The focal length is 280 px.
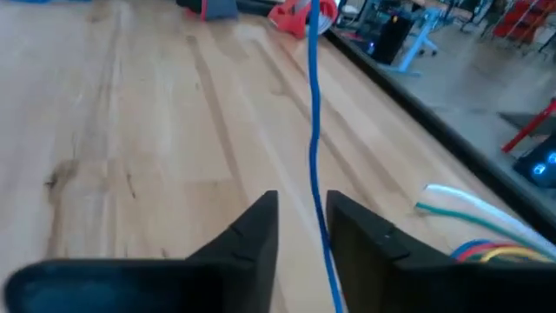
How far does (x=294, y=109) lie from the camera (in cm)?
36.0

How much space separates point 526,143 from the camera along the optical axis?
248.8 cm

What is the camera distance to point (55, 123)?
23.3 cm

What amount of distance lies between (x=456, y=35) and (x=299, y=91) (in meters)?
6.266

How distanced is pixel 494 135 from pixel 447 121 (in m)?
0.500

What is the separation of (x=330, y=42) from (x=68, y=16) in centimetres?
47.1

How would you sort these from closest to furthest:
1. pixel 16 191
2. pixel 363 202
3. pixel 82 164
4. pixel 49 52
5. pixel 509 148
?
pixel 16 191 → pixel 82 164 → pixel 363 202 → pixel 49 52 → pixel 509 148

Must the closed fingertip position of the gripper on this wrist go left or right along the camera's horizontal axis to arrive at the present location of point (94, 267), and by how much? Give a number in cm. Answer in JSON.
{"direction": "left", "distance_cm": 3.3}

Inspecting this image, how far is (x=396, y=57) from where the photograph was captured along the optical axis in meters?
3.290

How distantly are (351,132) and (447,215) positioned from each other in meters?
0.140

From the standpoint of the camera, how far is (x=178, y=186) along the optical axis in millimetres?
221

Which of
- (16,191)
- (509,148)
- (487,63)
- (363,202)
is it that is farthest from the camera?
(487,63)

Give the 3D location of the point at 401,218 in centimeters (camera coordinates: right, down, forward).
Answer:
(11.9, 6.1, 26.7)

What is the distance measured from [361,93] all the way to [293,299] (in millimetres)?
361

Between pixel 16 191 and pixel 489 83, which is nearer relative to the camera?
pixel 16 191

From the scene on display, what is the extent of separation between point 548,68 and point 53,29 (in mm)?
7434

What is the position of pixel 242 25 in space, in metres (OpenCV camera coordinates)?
(-0.067, -0.248, 0.539)

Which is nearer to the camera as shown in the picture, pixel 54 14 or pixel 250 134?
pixel 250 134

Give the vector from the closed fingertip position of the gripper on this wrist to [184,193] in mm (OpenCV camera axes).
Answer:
(-83, 12, 109)

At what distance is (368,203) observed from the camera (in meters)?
0.269

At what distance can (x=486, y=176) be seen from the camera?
35.4 centimetres

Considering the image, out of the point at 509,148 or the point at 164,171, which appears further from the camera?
the point at 509,148

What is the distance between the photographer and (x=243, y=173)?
251 millimetres

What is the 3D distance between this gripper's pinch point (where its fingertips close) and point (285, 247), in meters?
0.111

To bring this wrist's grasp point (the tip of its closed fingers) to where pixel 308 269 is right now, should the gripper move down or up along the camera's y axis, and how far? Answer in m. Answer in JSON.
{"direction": "down", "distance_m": 0.064}

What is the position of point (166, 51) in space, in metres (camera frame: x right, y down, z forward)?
(-0.150, -0.139, 0.377)

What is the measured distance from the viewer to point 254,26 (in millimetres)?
553
